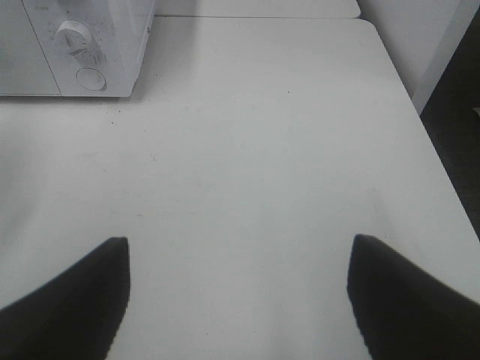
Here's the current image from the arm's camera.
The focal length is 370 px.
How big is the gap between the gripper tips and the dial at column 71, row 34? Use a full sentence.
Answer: The distance separating the dial at column 71, row 34 from the fingertips is 0.397 meters.
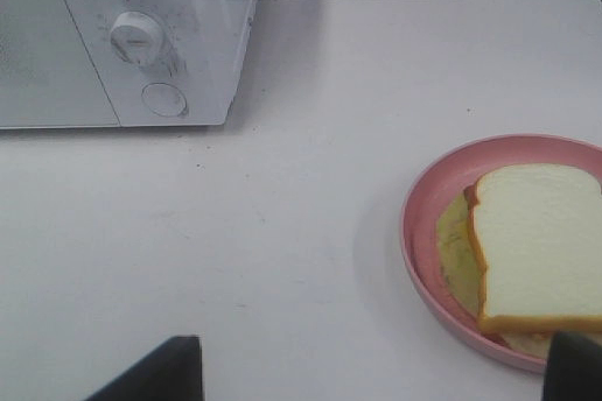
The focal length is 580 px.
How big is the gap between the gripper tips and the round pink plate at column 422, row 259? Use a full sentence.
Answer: The distance separating the round pink plate at column 422, row 259 from the fingertips is 0.309 meters.
